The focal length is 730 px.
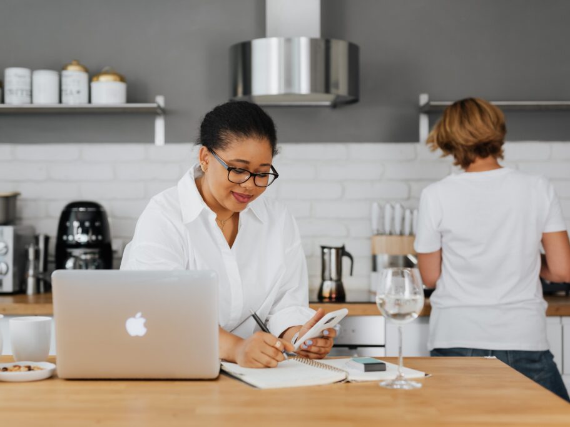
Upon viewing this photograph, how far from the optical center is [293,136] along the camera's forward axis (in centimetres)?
346

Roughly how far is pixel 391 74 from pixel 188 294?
7.55 ft

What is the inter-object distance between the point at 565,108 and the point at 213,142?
2.12m

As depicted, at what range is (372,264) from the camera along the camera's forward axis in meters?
3.34

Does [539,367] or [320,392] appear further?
[539,367]

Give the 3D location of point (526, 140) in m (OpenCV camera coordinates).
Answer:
(1.14, -0.35, 3.45)

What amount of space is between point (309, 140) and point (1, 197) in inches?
55.1

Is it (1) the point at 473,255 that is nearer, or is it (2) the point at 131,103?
(1) the point at 473,255

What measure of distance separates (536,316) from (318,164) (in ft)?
4.54

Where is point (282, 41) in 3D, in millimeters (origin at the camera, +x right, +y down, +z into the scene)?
(-10, -691, 2928)

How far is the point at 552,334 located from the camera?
279 centimetres

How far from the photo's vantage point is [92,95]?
3.29 meters

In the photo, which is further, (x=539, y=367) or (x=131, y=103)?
(x=131, y=103)

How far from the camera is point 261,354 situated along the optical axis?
5.16ft

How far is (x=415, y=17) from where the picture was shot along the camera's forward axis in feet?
11.4

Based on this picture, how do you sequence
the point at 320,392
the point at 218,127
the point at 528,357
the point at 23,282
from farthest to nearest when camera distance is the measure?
the point at 23,282, the point at 528,357, the point at 218,127, the point at 320,392

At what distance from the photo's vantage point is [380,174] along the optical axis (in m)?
3.46

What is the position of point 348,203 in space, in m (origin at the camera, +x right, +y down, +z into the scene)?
(0.30, -0.05, 3.47)

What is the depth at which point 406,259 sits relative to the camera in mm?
3244

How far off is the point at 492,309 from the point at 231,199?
1.00m

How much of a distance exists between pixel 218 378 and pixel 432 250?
1210 mm

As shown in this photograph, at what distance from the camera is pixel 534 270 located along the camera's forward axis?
2.41m

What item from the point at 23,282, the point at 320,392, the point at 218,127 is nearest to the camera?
the point at 320,392
